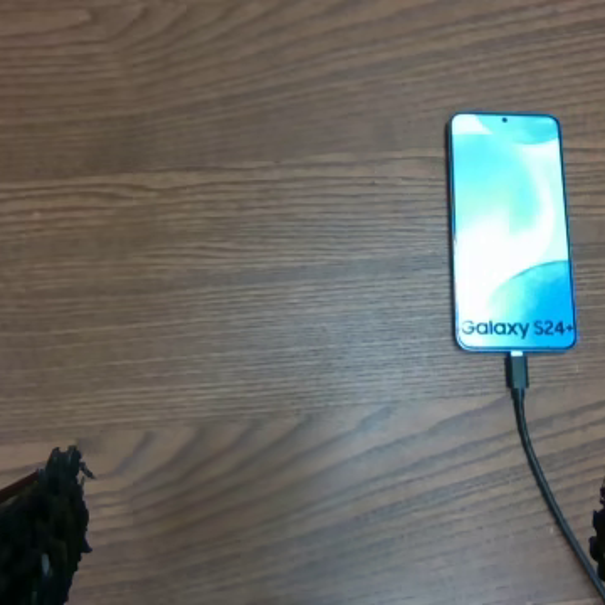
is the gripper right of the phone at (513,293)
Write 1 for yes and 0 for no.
0
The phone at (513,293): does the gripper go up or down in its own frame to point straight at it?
down
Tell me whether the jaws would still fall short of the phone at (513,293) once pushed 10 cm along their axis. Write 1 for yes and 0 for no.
1
